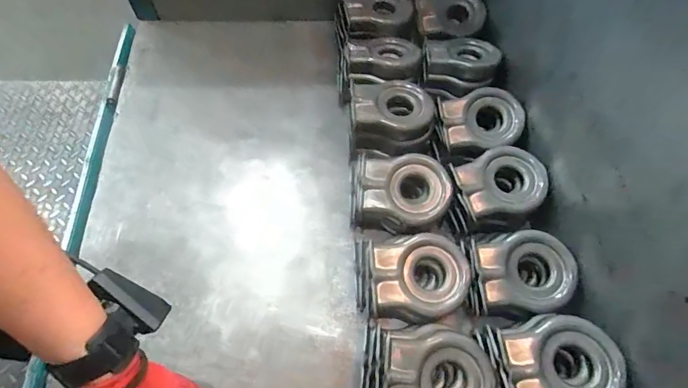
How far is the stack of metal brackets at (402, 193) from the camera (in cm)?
54.9
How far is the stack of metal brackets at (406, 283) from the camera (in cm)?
49.7
